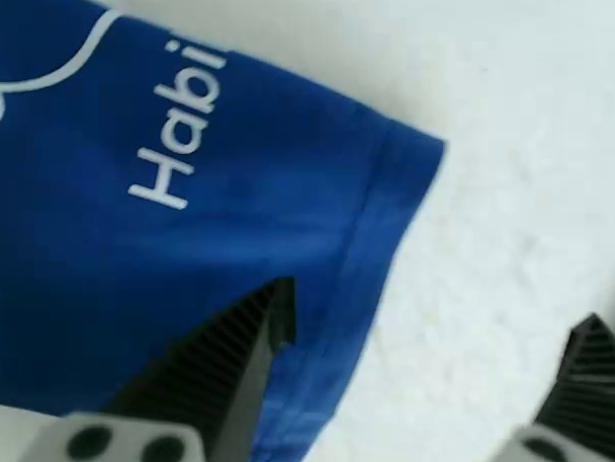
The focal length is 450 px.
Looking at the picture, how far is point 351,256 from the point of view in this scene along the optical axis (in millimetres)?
172

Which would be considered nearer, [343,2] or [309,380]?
[343,2]

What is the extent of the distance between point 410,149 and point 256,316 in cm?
8.5

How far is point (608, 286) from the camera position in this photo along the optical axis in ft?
0.57

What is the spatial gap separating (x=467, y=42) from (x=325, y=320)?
0.371 feet

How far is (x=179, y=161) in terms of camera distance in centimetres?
16.3

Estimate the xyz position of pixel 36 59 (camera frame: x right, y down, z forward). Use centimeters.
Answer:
(-9.3, -5.9, 15.9)

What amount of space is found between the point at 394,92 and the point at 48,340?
157mm

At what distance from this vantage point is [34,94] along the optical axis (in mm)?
161

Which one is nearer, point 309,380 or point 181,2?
point 181,2

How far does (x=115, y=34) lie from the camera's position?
0.16 m

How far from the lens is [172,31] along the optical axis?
15.7 cm

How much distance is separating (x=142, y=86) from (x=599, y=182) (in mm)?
168

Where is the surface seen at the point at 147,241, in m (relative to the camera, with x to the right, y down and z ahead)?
(-0.058, 0.004, 0.167)

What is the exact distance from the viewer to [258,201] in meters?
0.16

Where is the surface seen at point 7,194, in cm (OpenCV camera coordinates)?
(-10.4, -1.3, 16.1)

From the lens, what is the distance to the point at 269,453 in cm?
19.7

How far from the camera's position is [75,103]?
0.16m

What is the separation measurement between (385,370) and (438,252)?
54mm

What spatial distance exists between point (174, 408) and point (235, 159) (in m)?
0.10
